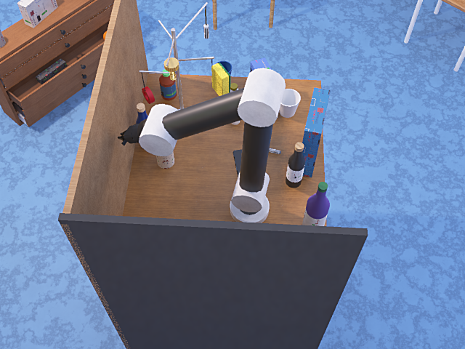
the camera and the cup near (289, 102) less than 1 m apart? (yes/no) Answer: no
how far away is the bottle near (317, 207) from the camera in this shot
Give it in metres. Answer: 1.88 m
How far away does pixel (49, 142) sit from the point where this was shot? Give it in metres. Answer: 3.40 m
